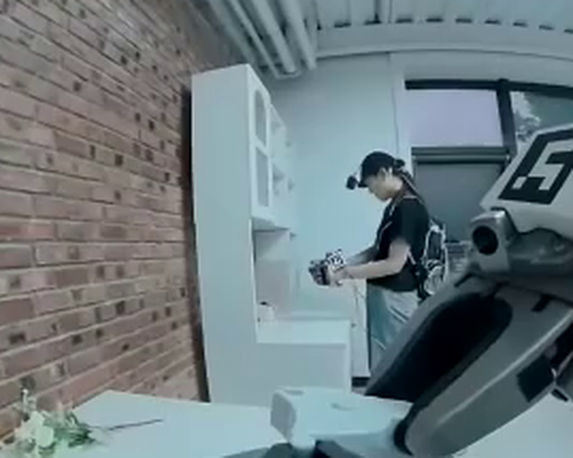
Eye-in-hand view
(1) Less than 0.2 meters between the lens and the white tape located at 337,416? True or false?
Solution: true
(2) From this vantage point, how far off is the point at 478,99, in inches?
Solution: 102
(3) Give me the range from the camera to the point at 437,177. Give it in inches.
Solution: 101
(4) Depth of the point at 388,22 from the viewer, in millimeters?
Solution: 2356
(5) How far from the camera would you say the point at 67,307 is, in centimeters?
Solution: 73
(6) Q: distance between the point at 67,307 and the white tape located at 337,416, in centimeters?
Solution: 85
